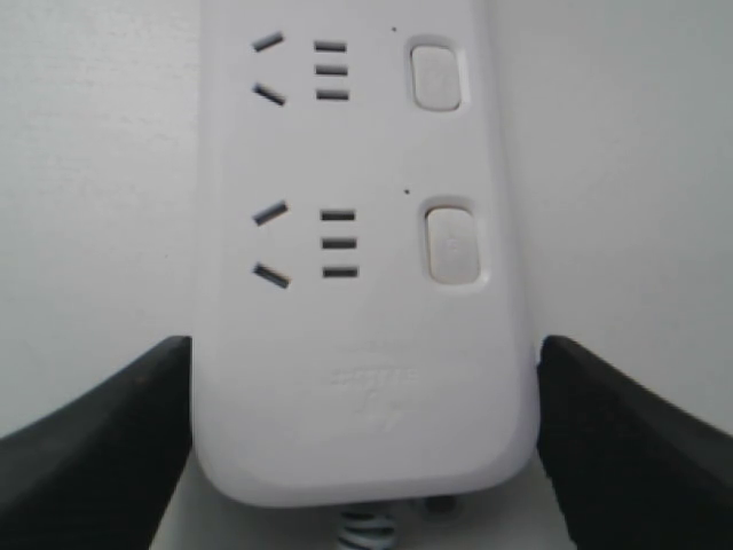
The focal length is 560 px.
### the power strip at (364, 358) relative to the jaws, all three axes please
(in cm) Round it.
Left: 0 centimeters / up: 1 centimeter / back: 0 centimeters.

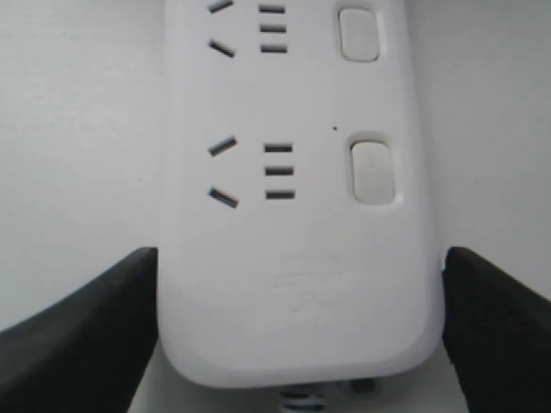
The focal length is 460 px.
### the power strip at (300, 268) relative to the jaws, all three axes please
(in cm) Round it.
Left: 0 centimeters / up: 1 centimeter / back: 0 centimeters.

